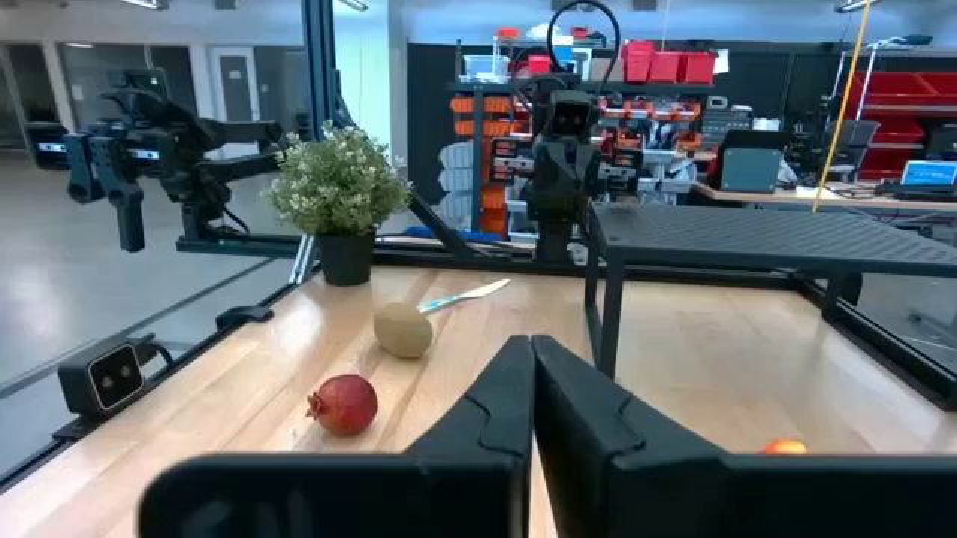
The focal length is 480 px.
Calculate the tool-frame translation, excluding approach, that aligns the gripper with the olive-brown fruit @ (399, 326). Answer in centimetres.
left: 9.2 centimeters, then down: 16.7 centimeters
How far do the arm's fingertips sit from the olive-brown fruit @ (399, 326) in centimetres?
38.9 centimeters
